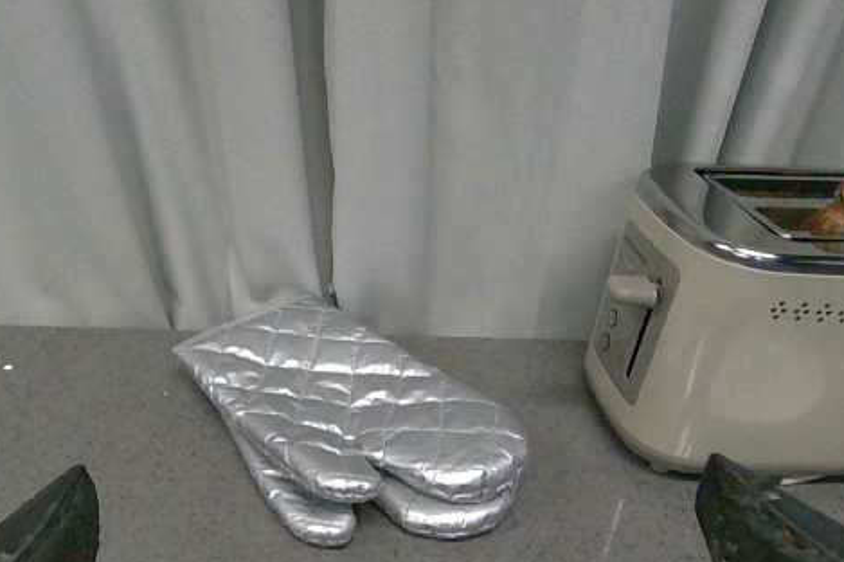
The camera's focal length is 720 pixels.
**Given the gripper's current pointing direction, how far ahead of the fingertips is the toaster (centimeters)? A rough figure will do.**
around 31 centimeters

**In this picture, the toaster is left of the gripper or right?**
right

